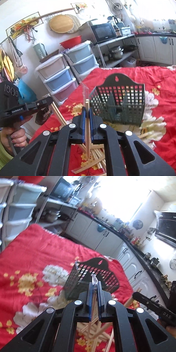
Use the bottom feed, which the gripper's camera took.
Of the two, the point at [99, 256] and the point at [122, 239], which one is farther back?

I'd go with the point at [122, 239].

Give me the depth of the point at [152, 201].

It's roughly 166 cm from the lens.

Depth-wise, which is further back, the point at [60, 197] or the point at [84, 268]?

I think the point at [60, 197].

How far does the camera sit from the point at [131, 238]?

Close to 221 cm.

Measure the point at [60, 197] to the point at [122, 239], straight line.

Straight line: 156 cm.

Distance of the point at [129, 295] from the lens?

About 50 cm from the camera.

